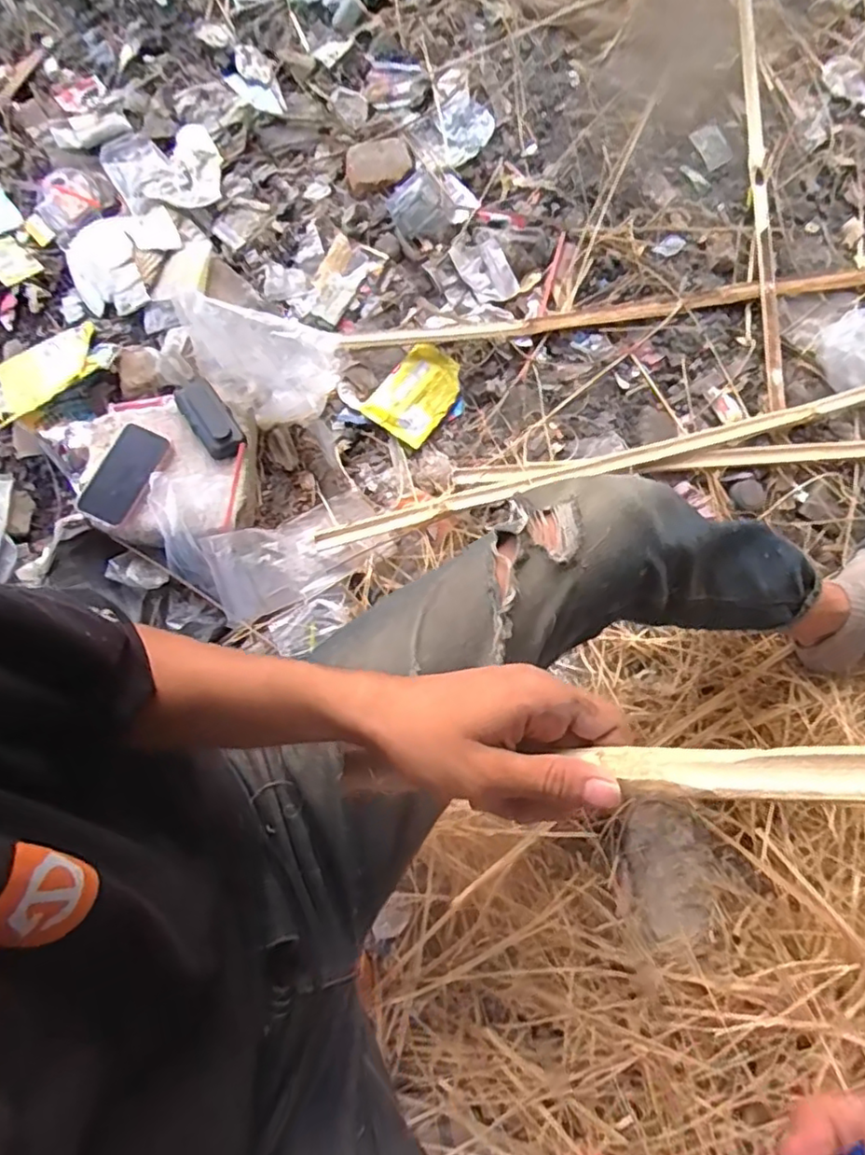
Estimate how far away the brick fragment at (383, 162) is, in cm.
96.2
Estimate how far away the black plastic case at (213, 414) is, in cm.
82.7
